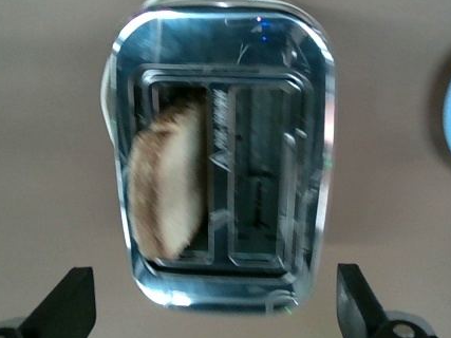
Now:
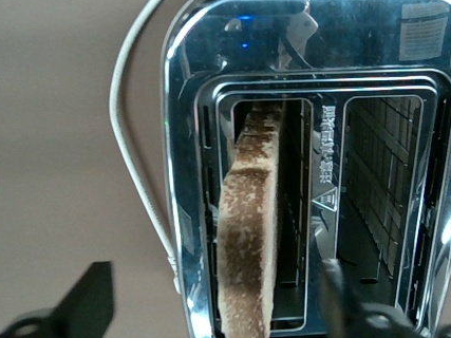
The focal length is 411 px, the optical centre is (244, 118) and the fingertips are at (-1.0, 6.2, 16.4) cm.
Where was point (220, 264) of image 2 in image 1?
[131, 189]
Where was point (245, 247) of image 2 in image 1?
[146, 177]
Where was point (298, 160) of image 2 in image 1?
[206, 131]
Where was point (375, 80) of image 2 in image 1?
[252, 76]
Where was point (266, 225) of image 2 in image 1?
[165, 167]
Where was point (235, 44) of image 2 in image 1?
[155, 45]
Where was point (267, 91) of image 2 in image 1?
[179, 79]
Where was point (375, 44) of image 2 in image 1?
[249, 50]
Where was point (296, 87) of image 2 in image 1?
[198, 77]
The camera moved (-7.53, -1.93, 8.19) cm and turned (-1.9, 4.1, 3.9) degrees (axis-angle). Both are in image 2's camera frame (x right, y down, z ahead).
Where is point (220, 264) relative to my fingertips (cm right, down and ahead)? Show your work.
Same point in image 1: (131, 189)
Lens distortion: small
Without the rotation = (131, 189) rotated by (1.9, -4.1, -3.9) degrees = (104, 185)
Shift in x = 104 - 220 = -116 px
Pixels from centre = 104 - 244 = -140 px
Depth = (focal length · move right - pixels from centre · move ahead) / shift = (411 · (-7.53) - (-140) · 8.19) / (-116) = (-3094.83 - (-1146.6)) / (-116) = -1948.23 / (-116) = 16.8 cm
Right of the camera = (x - centre x) · depth / focal length = (220 - 244) · 16.8 / 411 = -1.0 cm
Down from the camera = (y - centre y) · depth / focal length = (264 - 118) · 16.8 / 411 = 6.0 cm
Offset = (right, down, depth) - fingertips = (-1.0, 6.0, 16.8) - (-1.0, 6.2, 16.4) = (0.0, -0.2, 0.4) cm
Between the fingers? yes
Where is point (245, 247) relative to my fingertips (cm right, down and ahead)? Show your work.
Same point in image 1: (146, 177)
Lens distortion: small
Without the rotation = (146, 177) rotated by (1.9, -4.1, -3.9) degrees = (119, 172)
Shift in x = 119 - 245 = -126 px
Pixels from centre = 119 - 244 = -125 px
Depth = (focal length · move right - pixels from centre · move ahead) / shift = (411 · (-7.53) - (-125) · 8.19) / (-126) = (-3094.83 - (-1023.75)) / (-126) = -2071.08 / (-126) = 16.4 cm
Right of the camera = (x - centre x) · depth / focal length = (245 - 244) · 16.4 / 411 = 0.0 cm
Down from the camera = (y - centre y) · depth / focal length = (247 - 118) · 16.4 / 411 = 5.1 cm
Offset = (right, down, depth) - fingertips = (0.0, 5.1, 16.4) - (-1.0, 6.2, 16.4) = (1.0, -1.1, 0.0) cm
Between the fingers? maybe
